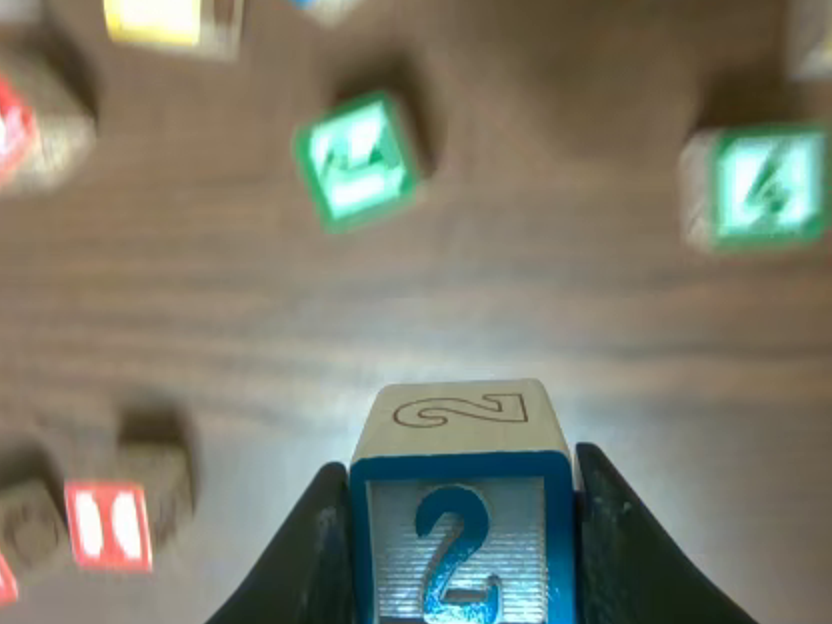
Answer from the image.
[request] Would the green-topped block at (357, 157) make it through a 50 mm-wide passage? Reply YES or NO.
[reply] YES
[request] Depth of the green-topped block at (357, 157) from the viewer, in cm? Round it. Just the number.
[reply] 19
